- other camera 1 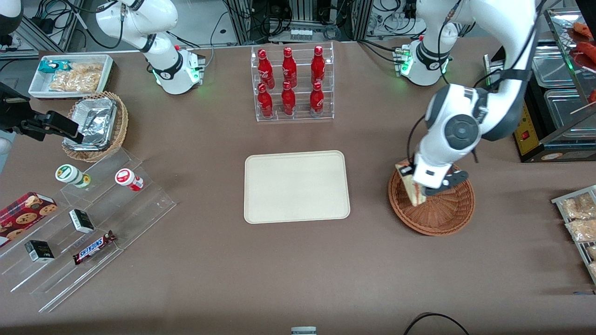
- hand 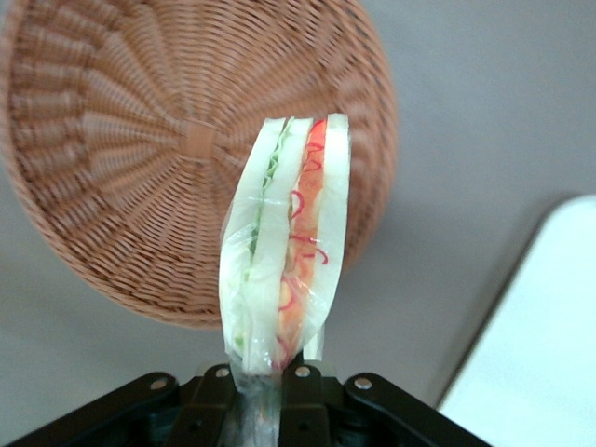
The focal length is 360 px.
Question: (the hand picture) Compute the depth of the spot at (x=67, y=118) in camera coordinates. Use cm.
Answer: Looks like 29.4 cm.

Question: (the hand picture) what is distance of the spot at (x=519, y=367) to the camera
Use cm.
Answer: I'd say 32.9 cm.

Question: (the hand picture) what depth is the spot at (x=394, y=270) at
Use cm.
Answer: Somewhere near 31.8 cm.

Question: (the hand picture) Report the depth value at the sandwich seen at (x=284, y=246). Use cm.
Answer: Depth: 13.1 cm.

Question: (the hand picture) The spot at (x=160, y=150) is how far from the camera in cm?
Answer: It's roughly 29.9 cm from the lens.

